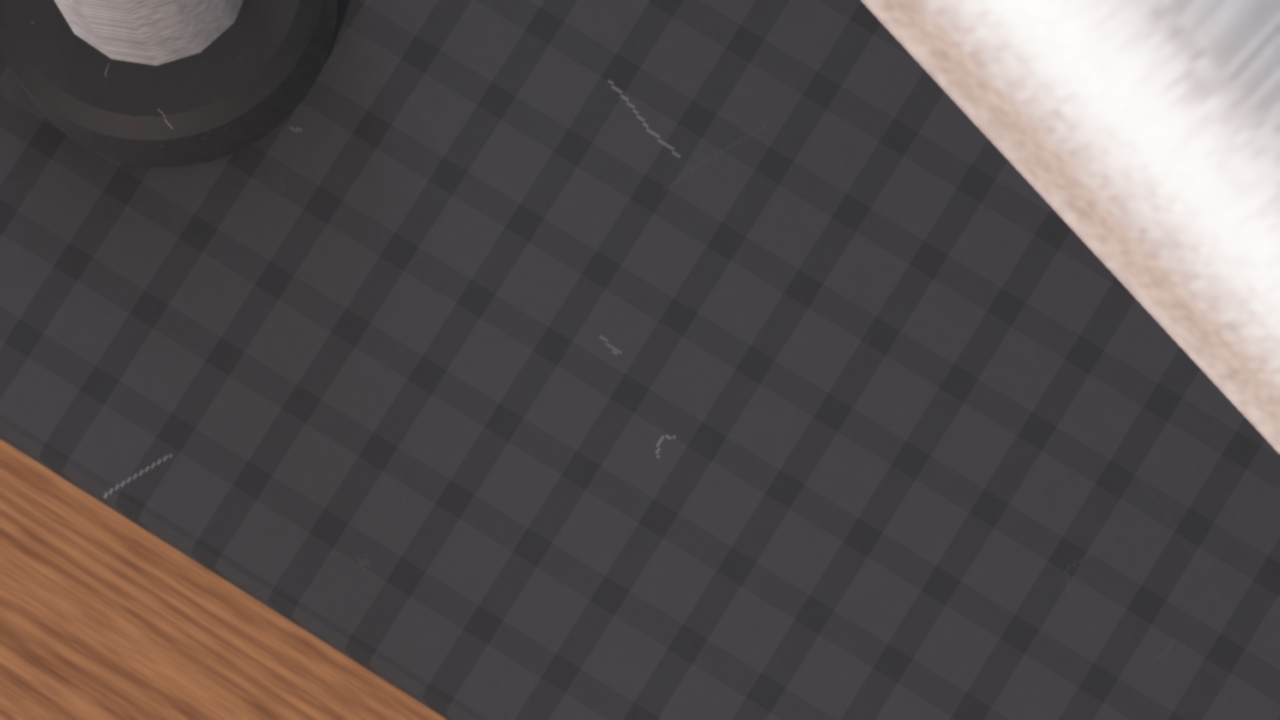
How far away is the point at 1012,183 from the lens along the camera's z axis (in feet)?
3.29

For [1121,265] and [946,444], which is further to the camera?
[946,444]

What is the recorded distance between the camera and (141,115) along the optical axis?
0.97 m

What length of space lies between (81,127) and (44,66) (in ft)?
0.05

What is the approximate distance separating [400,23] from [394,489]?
9.7 cm

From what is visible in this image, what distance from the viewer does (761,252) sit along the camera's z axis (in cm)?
100.1

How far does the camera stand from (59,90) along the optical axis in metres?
0.97

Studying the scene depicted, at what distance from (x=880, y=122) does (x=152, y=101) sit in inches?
5.90

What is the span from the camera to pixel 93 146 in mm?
997

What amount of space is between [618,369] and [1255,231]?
0.56 metres

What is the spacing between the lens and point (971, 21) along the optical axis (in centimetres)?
43.7

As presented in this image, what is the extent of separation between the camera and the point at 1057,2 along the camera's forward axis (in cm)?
43.4

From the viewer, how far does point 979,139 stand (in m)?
1.00

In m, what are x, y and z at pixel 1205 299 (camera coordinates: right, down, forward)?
(0.052, -0.006, 0.451)

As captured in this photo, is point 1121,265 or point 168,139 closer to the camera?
point 1121,265

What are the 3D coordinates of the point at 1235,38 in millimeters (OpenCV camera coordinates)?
(53, -29, 436)

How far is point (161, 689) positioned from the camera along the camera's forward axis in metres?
1.61

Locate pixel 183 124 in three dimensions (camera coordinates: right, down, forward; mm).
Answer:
(-91, -47, 974)

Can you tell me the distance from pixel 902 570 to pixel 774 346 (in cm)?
5.3

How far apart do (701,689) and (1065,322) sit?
0.11 meters
